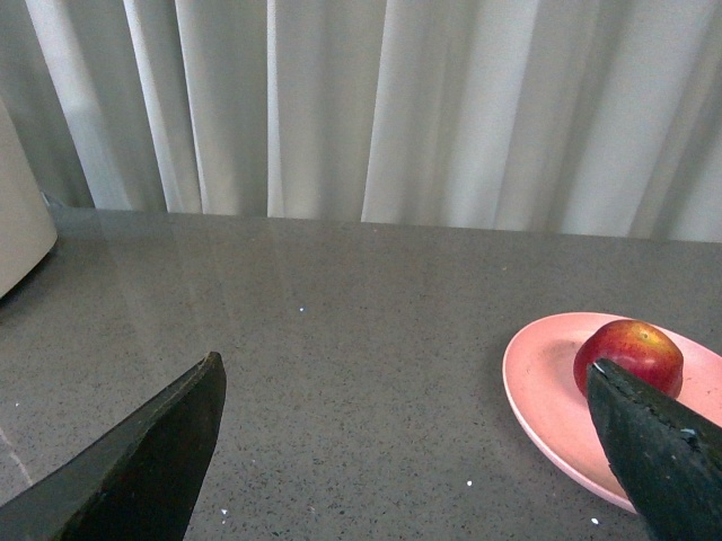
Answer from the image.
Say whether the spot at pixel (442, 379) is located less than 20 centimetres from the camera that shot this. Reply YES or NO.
NO.

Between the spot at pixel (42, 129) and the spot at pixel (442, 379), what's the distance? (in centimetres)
Estimated: 74.3 centimetres.

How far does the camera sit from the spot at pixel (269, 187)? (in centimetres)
71.4 centimetres from the camera.

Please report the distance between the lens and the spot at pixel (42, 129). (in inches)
Close to 28.4 inches.

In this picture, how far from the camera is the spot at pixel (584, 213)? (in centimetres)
69.1 centimetres, roughly.

